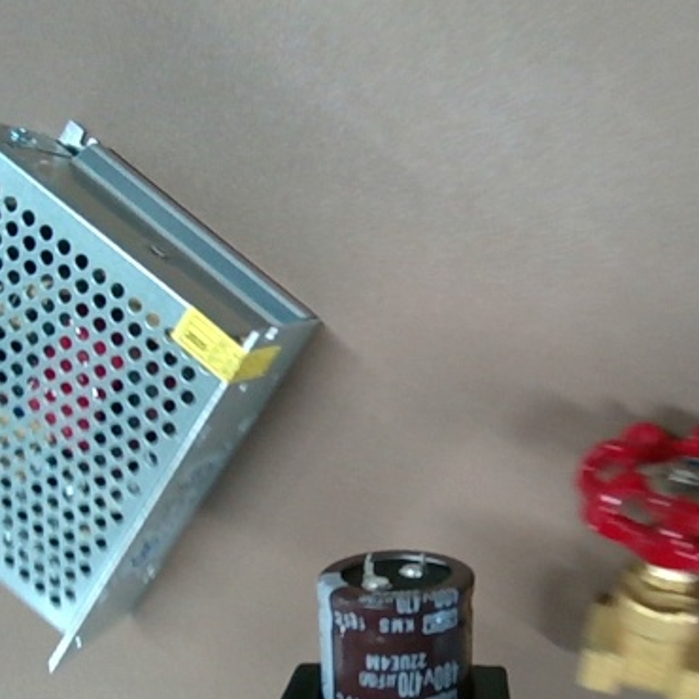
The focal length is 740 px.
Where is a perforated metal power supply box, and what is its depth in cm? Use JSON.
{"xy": [70, 358], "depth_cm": 19.3}
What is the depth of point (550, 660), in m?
0.221
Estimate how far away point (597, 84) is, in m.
0.181
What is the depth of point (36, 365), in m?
0.197
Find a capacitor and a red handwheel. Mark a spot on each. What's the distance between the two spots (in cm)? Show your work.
Capacitor: at (393, 607), depth: about 13.0 cm
Red handwheel: at (696, 509), depth: about 16.0 cm
Difference across the image: about 6.6 cm
Depth difference = 16.0 - 13.0 = 3.0 cm
Total distance = sqrt(difference across the image^2 + depth difference^2) = sqrt(6.6^2 + 3.0^2) = 7.2 cm
